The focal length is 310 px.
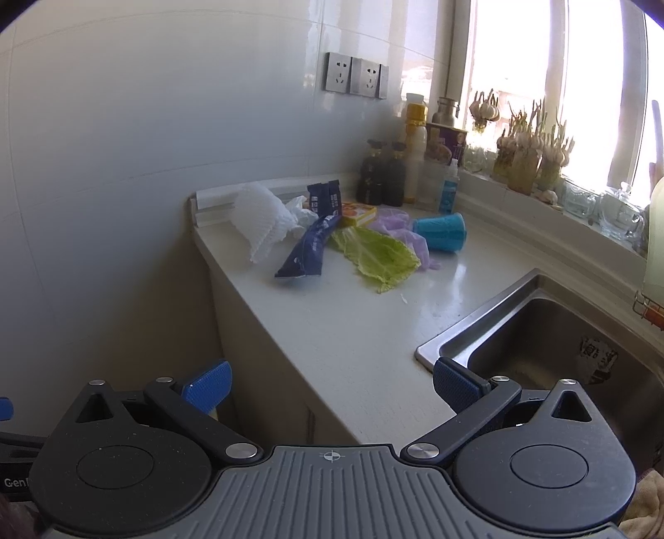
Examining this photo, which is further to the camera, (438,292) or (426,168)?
(426,168)

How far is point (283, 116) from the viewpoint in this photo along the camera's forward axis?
1.738 ft

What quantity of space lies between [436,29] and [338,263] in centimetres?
72.9

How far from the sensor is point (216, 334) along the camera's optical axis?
0.678m

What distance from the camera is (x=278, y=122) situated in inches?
20.91

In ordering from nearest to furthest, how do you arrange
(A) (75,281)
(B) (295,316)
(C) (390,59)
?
(B) (295,316) < (A) (75,281) < (C) (390,59)

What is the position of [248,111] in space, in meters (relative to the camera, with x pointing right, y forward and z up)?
(-0.159, 0.487, 0.321)

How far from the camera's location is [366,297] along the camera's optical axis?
1.247 ft

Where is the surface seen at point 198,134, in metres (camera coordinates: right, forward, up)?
(-0.239, 0.455, 0.267)

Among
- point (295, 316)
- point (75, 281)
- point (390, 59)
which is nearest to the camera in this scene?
point (295, 316)

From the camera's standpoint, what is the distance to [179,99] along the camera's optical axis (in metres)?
0.400

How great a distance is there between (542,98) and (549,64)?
0.110m

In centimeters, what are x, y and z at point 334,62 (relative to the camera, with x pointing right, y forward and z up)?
(-0.4, 51.5, 46.0)

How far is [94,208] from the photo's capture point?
399 mm

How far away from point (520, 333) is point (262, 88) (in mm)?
628

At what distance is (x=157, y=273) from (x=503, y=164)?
2.574 ft

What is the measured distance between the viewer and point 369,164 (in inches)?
25.93

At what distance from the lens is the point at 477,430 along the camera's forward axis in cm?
6.3

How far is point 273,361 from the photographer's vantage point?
1.044ft

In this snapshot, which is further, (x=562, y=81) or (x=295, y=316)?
(x=562, y=81)

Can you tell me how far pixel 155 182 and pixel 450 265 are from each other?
1.692 ft

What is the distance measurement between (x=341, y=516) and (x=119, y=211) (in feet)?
1.860
